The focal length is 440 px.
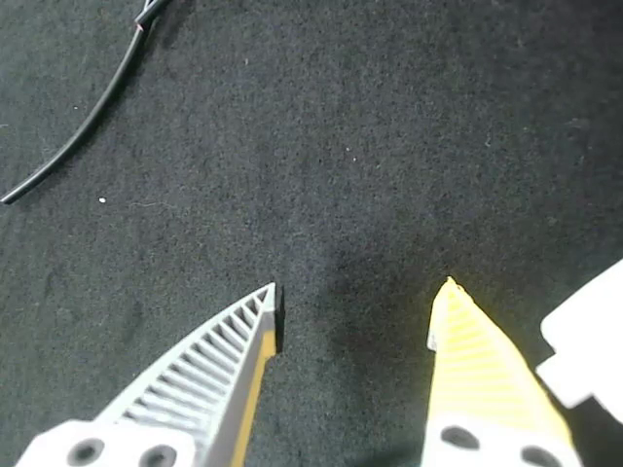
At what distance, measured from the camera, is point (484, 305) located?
0.128m

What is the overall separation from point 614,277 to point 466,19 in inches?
3.38

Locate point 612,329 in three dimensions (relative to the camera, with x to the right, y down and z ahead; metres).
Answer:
(0.071, 0.023, 0.101)

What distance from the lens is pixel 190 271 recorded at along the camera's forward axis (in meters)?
0.158

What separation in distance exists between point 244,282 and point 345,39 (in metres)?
0.089

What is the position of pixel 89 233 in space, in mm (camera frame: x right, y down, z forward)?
(-83, 2, 174)

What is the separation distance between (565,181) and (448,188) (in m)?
0.031

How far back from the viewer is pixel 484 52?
13.5 cm

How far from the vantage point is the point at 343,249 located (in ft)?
0.466

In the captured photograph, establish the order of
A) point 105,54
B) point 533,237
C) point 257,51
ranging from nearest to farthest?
point 533,237 → point 257,51 → point 105,54

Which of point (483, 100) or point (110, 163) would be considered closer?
point (483, 100)

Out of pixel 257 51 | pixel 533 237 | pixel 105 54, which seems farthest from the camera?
pixel 105 54

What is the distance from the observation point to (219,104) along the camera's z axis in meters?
0.161

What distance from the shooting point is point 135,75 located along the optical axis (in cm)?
17.5

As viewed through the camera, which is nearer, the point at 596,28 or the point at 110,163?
the point at 596,28

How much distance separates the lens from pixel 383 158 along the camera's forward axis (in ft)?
0.462

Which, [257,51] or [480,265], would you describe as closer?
[480,265]

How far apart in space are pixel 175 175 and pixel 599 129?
13.6cm

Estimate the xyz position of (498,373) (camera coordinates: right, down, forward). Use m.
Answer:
(0.037, 0.027, 0.083)

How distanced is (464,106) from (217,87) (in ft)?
0.283

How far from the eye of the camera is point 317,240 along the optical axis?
0.145 metres

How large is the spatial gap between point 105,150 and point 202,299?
7.3cm

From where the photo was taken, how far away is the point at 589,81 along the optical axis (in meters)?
0.125
